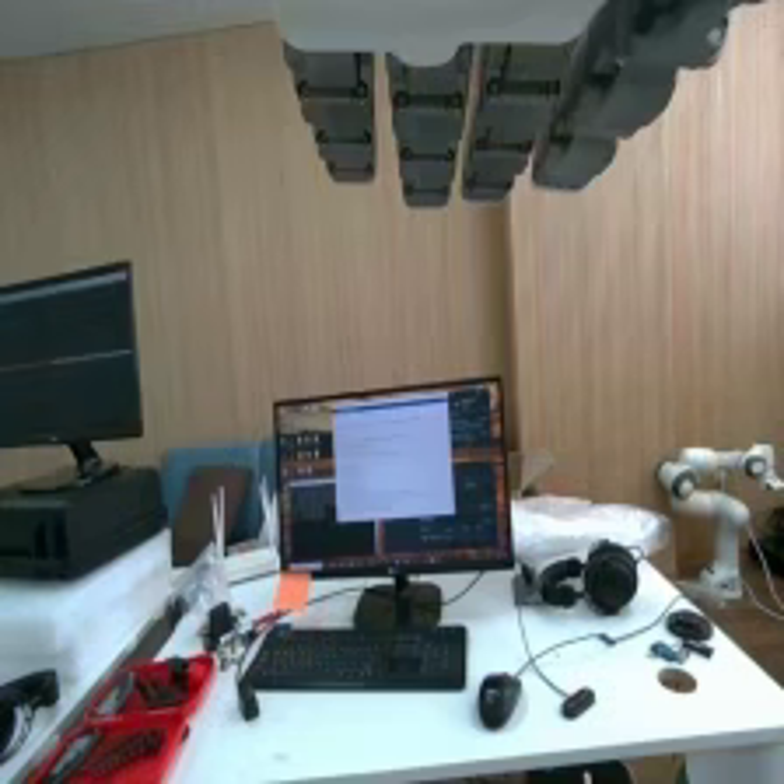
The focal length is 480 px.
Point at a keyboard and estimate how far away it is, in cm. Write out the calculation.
Pixel: (288, 659)
Edge pixels: (257, 659), (463, 659)
Apparent size = 463 − 257 = 206 px
Real size ≈ 41.9 cm
Distance from the camera = focal length × real size / apparent size = 480 × 41.9 / 206 = 97.6 cm
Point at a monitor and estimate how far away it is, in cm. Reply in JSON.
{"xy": [68, 365], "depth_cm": 118.2}
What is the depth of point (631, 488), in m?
2.48
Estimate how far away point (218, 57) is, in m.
2.67
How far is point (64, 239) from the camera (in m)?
2.73
